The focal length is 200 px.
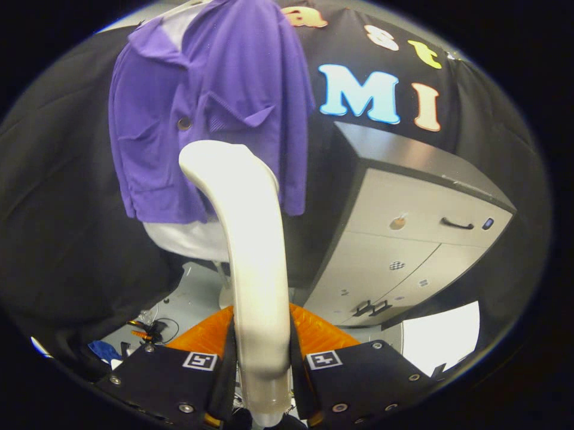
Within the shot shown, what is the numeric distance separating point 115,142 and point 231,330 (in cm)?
40.6

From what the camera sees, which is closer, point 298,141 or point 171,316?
point 298,141

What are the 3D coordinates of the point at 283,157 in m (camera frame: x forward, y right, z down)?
(0.305, -0.004, -0.106)

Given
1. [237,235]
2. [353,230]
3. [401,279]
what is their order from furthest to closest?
[401,279], [353,230], [237,235]

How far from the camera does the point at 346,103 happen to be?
0.665 m

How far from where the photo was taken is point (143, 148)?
0.243 meters

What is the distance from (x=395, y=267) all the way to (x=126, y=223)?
1111 mm

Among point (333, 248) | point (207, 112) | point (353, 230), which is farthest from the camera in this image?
point (333, 248)

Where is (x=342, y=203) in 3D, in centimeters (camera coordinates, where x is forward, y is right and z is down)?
(33.3, 9.7, -2.2)

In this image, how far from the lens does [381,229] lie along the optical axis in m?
0.333

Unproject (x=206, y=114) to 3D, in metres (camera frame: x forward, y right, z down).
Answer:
(0.215, -0.102, -0.157)

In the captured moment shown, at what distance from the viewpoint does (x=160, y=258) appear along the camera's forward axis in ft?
3.333

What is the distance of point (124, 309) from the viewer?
2.486 ft

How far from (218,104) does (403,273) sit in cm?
58.5

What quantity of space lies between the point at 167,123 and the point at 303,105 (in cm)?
20.7

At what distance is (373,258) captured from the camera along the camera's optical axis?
1.320 ft

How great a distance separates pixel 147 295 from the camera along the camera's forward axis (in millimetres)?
949

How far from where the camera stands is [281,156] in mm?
300

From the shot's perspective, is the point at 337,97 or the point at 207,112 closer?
the point at 207,112

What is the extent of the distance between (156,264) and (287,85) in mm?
1248

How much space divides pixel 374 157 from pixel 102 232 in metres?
1.047

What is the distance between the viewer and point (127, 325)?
2.746 ft
